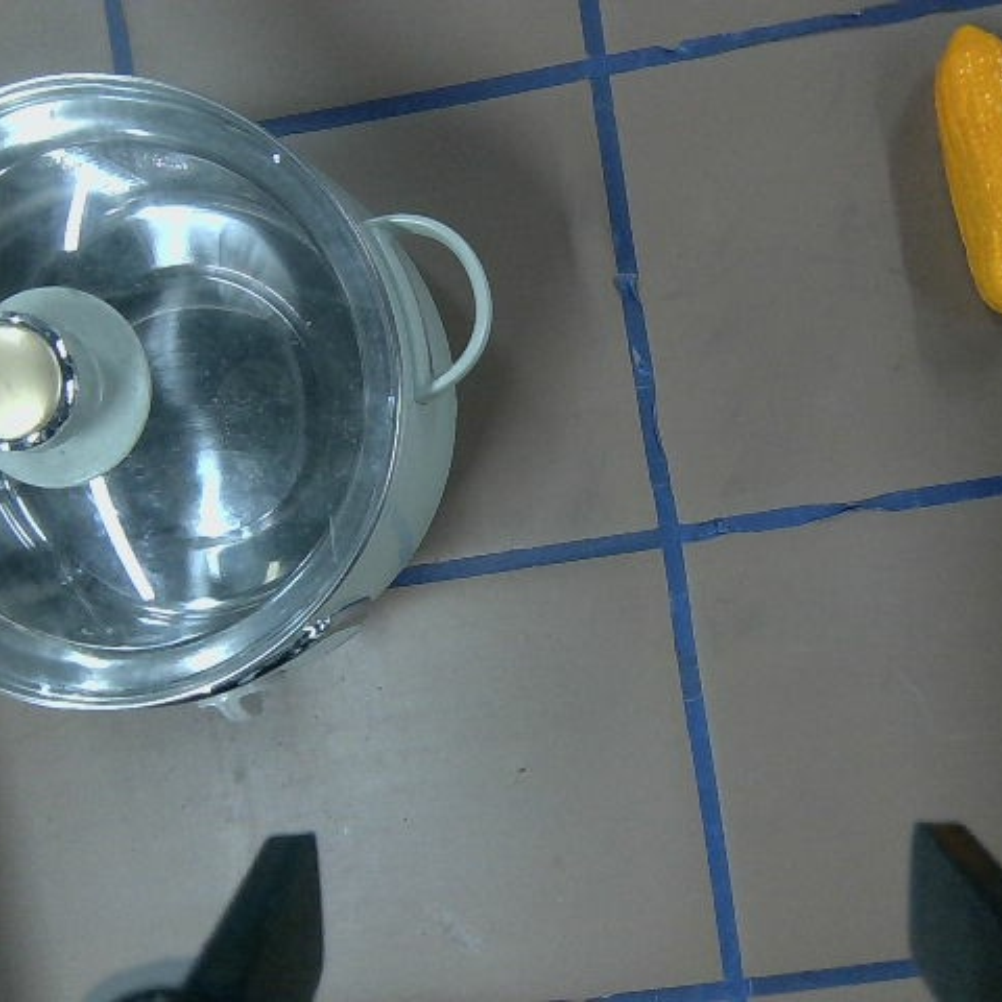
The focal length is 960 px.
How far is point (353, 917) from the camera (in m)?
0.51
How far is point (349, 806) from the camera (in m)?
0.51
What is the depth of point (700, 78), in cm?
48.0
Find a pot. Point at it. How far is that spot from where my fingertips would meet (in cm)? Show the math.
Where the fingertips would meet: pixel (610, 857), depth ≈ 16.0 cm
Pot: pixel (94, 464), depth ≈ 35.0 cm
Ahead = object depth − fingertip depth = 35.0 − 16.0 = 19.0 cm
Right of the fingertips ≈ -17.4 cm
Down from the fingertips ≈ -7.1 cm
Total distance = √(ahead² + right² + down²) = √(19.0² + (-17.4)² + (-7.1)²) = 26.7 cm
